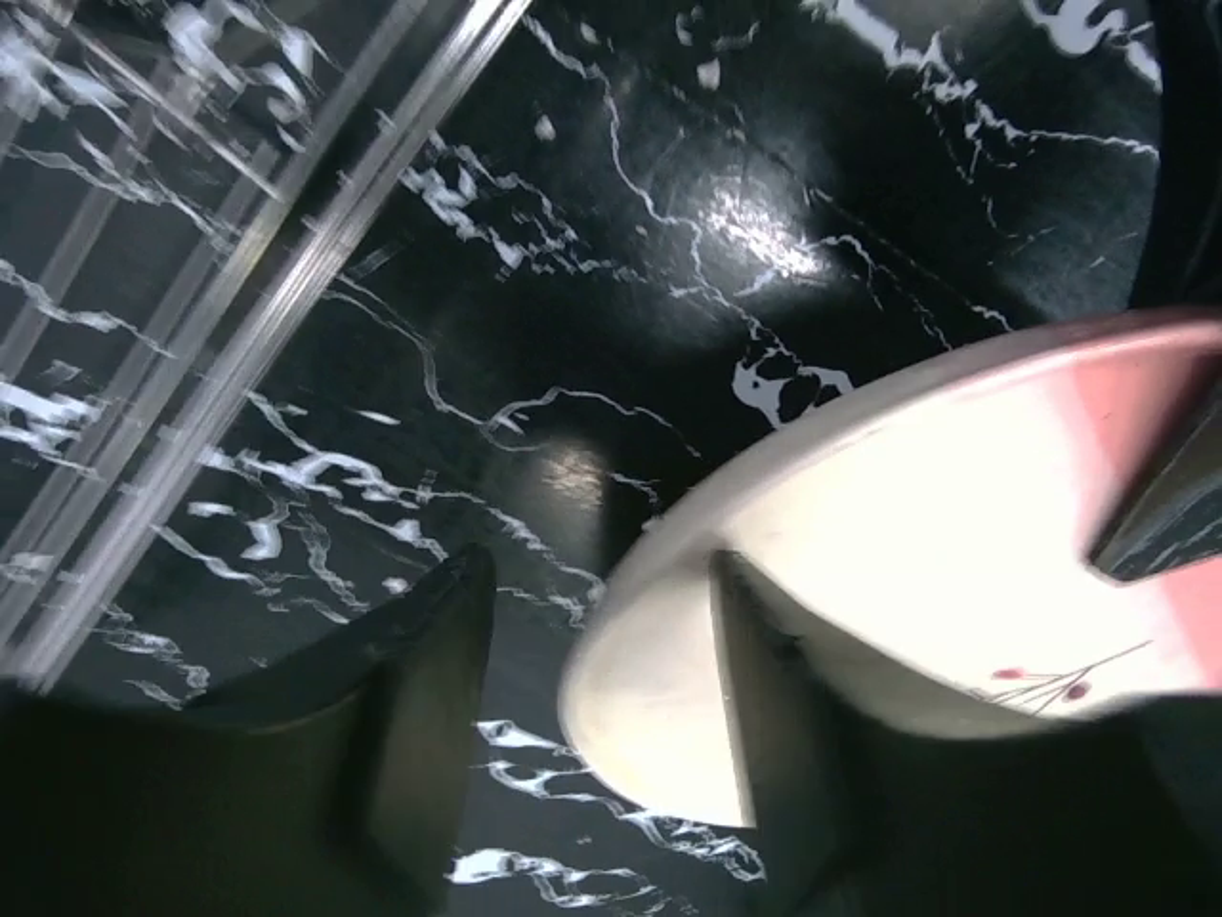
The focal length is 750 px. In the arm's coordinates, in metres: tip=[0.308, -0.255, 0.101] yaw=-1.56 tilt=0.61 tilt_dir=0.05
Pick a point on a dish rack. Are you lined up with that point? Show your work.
Dish rack: pixel (205, 109)
Spot straight below the gripper: (615, 450)
Error right in the picture ≈ -0.121 m
Error up in the picture ≈ 0.101 m
Picture right, in the arm's axes = (cos(yaw), sin(yaw)) = (cos(-1.56), sin(-1.56)) = (0.011, -1.000)
Picture up, in the arm's axes = (-sin(yaw), cos(yaw)) = (1.000, 0.011)
Move = error right × picture right + error up × picture up = -0.121 × (0.011, -1.000) + 0.101 × (1.000, 0.011) = (0.100, 0.122) m
Target = tip + move = (0.308, -0.255) + (0.100, 0.122) = (0.408, -0.133) m
Length of the move = √(0.100² + 0.122²) = 0.158 m
Lined up (within 0.02 m)? 0.158 ≥ 0.02, so no
